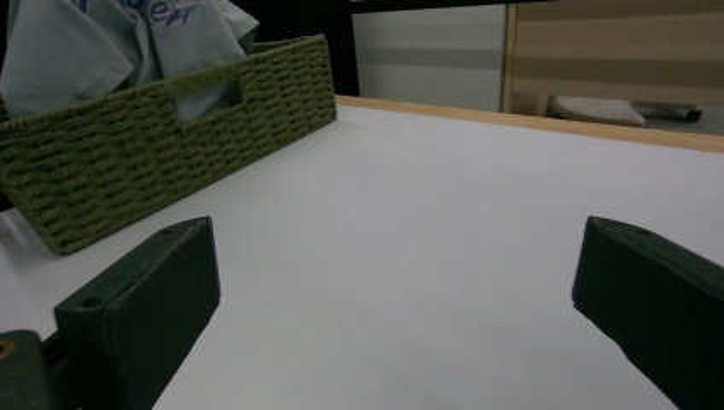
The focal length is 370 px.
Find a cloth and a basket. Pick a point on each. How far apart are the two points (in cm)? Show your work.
Cloth: at (91, 46), depth ≈ 33.2 cm
Basket: at (105, 159), depth ≈ 33.8 cm
Offset across the image ≈ 10.2 cm
Depth offset = 33.8 − 33.2 = 0.6 cm
Straight-line distance = √(offset across the image² + depth offset²) = √(10.2² + 0.6²) = 10.2 cm
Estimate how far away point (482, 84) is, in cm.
151.8
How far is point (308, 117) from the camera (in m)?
0.508
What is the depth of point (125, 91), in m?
0.339
